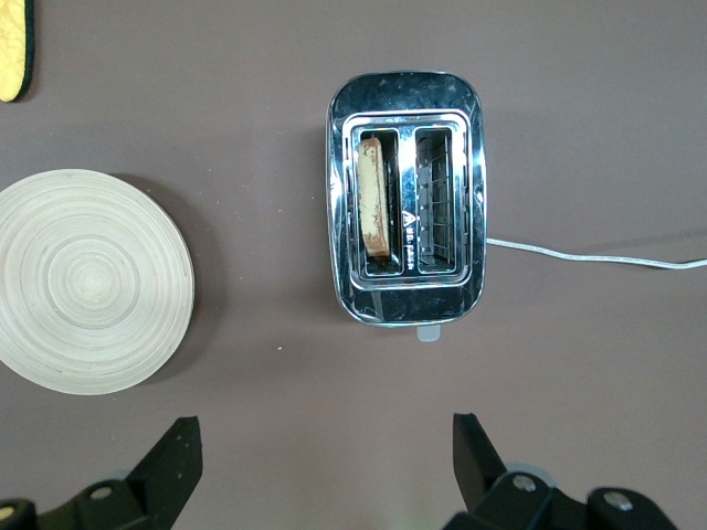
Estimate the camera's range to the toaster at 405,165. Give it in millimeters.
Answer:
The toaster at 405,165 sits about 407 mm away.
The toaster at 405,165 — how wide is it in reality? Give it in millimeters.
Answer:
Roughly 154 mm.
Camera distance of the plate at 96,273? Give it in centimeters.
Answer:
59 cm from the camera.
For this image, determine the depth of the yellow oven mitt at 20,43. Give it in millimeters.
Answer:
The camera is 541 mm from the yellow oven mitt at 20,43.
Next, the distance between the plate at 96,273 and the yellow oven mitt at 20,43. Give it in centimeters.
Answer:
About 30 cm.
